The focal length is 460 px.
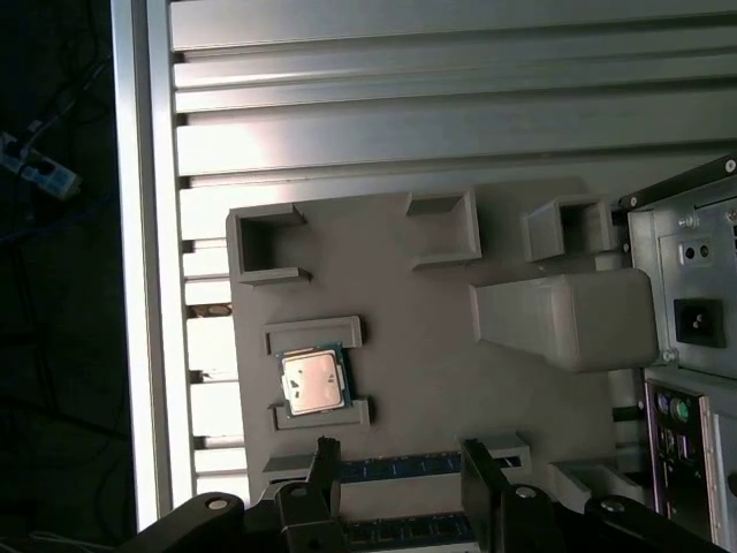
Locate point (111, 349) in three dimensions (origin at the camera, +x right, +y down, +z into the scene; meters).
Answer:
(-0.629, 0.164, 1.103)

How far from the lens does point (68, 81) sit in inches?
44.19

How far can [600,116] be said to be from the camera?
28.0 cm

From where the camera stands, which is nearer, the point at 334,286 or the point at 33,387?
the point at 334,286

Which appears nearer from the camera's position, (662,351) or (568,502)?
(568,502)

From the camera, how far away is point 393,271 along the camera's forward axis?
27.1cm

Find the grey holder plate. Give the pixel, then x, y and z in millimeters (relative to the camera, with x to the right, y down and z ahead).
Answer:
[415, 347], at (27, 38, 270)

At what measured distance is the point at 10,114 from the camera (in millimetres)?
1116

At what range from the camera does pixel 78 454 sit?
43.40 inches

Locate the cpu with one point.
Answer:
(312, 381)

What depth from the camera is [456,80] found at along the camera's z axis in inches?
11.09

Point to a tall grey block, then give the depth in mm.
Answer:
[564, 317], 132 mm

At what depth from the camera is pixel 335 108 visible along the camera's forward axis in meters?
0.282

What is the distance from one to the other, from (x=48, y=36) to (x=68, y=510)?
117.7 centimetres

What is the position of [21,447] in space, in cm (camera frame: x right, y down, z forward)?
(-85.2, 40.5, 110.3)

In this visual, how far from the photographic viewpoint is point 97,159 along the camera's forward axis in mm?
1119

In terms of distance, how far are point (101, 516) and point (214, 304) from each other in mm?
1149

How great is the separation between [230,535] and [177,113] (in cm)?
26.3

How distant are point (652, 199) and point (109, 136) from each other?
1.228 metres

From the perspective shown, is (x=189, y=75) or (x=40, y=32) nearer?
(x=189, y=75)
